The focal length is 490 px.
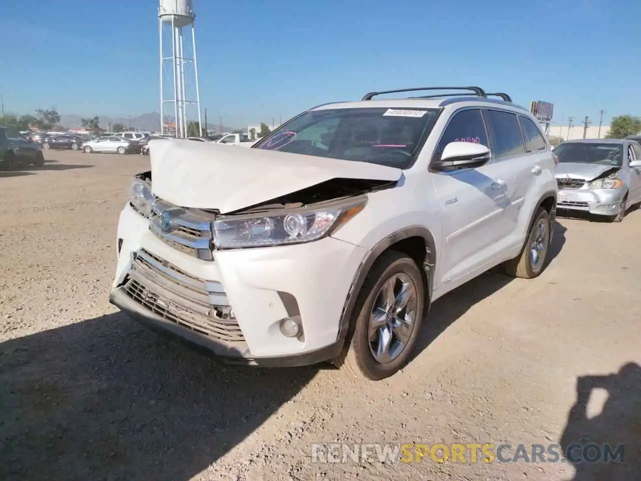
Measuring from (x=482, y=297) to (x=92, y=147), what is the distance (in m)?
35.2

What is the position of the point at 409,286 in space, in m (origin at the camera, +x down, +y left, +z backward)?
(0.30, -0.59, -3.20)

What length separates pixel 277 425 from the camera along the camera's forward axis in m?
2.71

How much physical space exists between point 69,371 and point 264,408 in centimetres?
129

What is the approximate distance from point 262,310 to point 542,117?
25.2 metres

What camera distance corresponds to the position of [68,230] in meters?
6.96

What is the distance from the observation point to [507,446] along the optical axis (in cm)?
260

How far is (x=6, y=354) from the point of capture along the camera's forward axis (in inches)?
128

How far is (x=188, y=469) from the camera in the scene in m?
2.33

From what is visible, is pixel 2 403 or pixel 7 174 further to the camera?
pixel 7 174

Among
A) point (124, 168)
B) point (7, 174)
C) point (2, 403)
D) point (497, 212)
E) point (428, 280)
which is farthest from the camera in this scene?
point (124, 168)

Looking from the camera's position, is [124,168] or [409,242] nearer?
[409,242]

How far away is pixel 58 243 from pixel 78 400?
157 inches

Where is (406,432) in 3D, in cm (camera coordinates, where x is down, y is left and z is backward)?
(106, -47, -269)

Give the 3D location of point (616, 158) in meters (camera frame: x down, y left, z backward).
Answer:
(-1.63, -5.90, -9.74)

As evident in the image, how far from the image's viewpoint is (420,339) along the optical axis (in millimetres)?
3824

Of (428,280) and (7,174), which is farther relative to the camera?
(7,174)

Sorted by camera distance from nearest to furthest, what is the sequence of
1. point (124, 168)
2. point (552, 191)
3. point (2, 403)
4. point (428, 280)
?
1. point (2, 403)
2. point (428, 280)
3. point (552, 191)
4. point (124, 168)

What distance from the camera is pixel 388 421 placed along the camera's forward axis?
2773mm

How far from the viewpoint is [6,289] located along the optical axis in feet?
14.4

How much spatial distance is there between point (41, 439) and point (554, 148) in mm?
11378

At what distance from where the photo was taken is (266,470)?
2.36m

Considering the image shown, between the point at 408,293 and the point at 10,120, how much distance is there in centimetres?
5740
